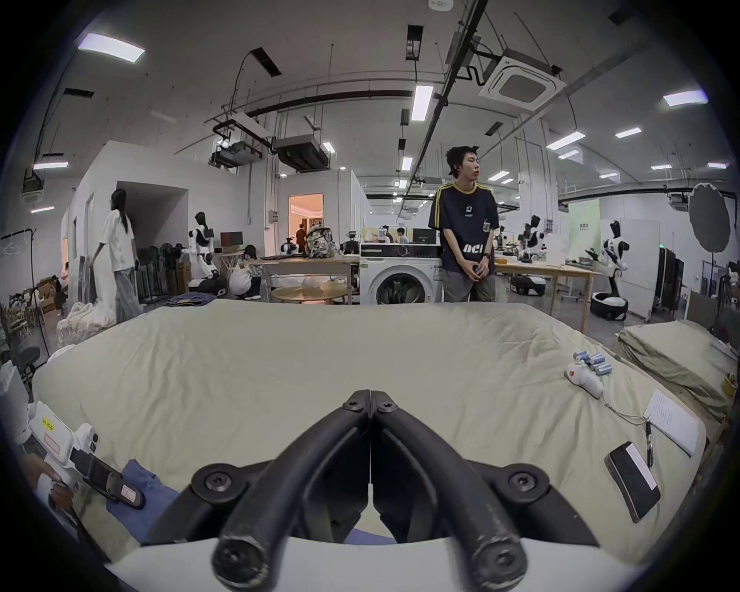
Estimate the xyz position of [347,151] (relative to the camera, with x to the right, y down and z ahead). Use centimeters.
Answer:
(-88.9, -575.0, 746.0)

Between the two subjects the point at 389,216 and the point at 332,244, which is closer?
the point at 332,244

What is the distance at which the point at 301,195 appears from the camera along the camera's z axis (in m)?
6.069

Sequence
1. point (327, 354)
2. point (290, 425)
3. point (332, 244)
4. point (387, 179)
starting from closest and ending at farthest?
point (290, 425)
point (327, 354)
point (332, 244)
point (387, 179)

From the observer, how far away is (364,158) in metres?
7.570

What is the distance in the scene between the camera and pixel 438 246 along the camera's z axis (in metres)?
1.440

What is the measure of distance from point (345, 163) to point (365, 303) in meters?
8.174

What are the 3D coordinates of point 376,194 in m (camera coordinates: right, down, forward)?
(0.267, -3.963, 7.921)

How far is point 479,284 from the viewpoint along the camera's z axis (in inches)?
50.47

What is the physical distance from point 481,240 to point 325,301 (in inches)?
48.83

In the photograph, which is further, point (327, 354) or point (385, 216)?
point (385, 216)

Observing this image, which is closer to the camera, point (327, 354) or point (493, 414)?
point (493, 414)

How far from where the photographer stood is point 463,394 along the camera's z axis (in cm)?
39.1

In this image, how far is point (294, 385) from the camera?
0.428m

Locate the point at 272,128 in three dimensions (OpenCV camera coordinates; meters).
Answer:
(-2.668, -4.614, 4.472)

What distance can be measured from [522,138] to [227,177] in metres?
8.672

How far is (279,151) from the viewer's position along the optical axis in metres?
4.434

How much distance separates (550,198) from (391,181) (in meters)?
5.723

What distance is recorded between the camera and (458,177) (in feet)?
3.945

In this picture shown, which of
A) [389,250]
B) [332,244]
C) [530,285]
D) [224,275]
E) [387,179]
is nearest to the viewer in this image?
[389,250]

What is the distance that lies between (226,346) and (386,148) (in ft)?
29.652

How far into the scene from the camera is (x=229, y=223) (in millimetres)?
4945

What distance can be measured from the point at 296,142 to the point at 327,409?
227.29 inches
